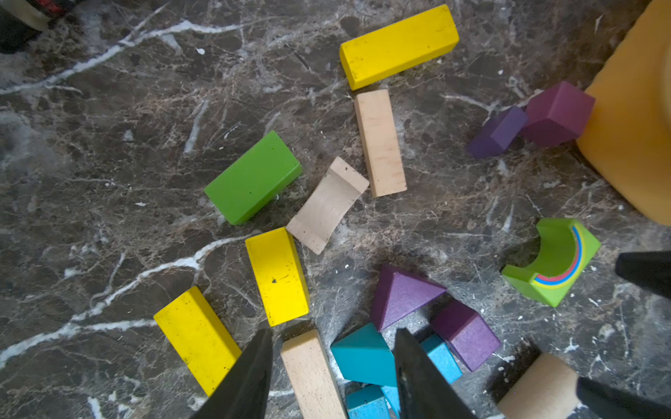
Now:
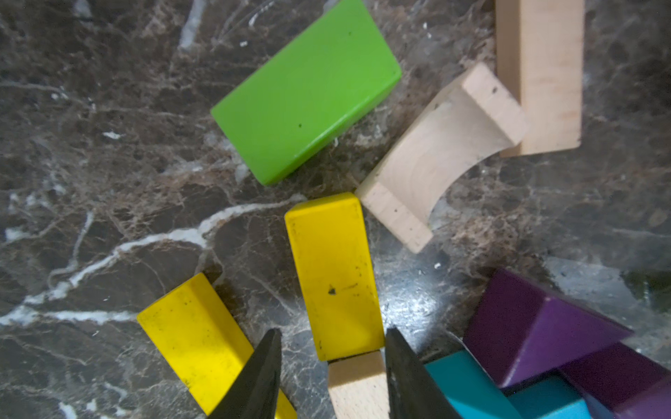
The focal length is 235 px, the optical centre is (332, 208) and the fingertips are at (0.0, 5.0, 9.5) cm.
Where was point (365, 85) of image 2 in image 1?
[281, 171]
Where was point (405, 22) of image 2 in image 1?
[311, 131]
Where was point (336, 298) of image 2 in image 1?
[276, 285]
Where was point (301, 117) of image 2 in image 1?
[251, 189]
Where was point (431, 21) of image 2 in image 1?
[324, 130]
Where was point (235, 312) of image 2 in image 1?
[218, 311]
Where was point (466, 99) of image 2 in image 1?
[334, 173]
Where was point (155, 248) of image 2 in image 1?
[165, 272]
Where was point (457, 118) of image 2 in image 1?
[336, 181]
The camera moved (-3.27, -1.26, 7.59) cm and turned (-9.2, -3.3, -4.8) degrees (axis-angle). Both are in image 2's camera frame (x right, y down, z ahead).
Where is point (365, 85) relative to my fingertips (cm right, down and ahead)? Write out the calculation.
Match in image 1: (281, 171)
Lens distortion: small
Corrected for the turn = (281, 171) rotated by (9.2, 3.3, 4.8) degrees = (298, 128)
Disparity in x = 298 - 365 = -67 px
Pixels from centre = 298 - 332 = -34 px
Depth = (focal length * move right - pixels from centre * move ahead) / disparity = (235 * (-3.27) - (-34) * 7.59) / (-67) = (-768.45 - (-258.06)) / (-67) = -510.39 / (-67) = 7.6 cm
Right of the camera ≈ 1.1 cm
Down from the camera ≈ -3.7 cm
Offset = (right, down, depth) - fingertips = (1.1, -3.7, 7.6) - (0.0, 5.0, 9.5) = (1.1, -8.7, -1.9) cm
Between the fingers? no
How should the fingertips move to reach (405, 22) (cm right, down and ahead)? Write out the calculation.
Match in image 1: (311, 131)
Lens distortion: small
Corrected for the turn = (311, 131) rotated by (9.2, 3.3, 4.8) degrees = (332, 86)
Disparity in x = 332 - 405 = -73 px
Pixels from centre = 332 - 332 = 0 px
Depth = (focal length * move right - pixels from centre * move ahead) / disparity = (235 * (-3.27) - 0 * 7.59) / (-73) = (-768.45 - 0) / (-73) = -768.45 / (-73) = 10.5 cm
Right of the camera ≈ 3.3 cm
Down from the camera ≈ -7.8 cm
Offset = (right, down, depth) - fingertips = (3.3, -7.8, 10.5) - (0.0, 5.0, 9.5) = (3.3, -12.8, 1.0) cm
Between the fingers? no
